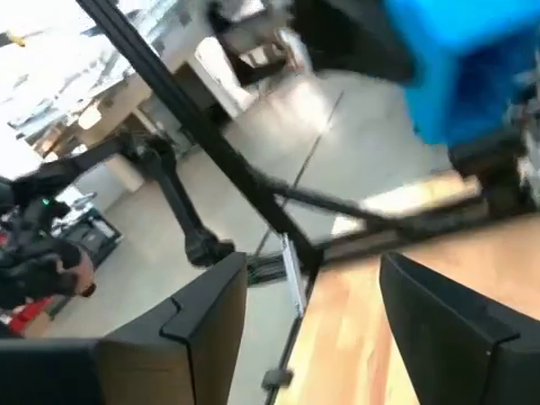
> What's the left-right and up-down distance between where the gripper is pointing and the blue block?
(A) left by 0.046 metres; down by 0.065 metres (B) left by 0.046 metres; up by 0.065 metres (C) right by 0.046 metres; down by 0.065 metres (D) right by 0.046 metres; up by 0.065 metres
(D) right by 0.046 metres; up by 0.065 metres
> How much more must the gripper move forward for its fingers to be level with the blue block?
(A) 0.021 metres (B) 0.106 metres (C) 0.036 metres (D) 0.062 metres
(A) 0.021 metres
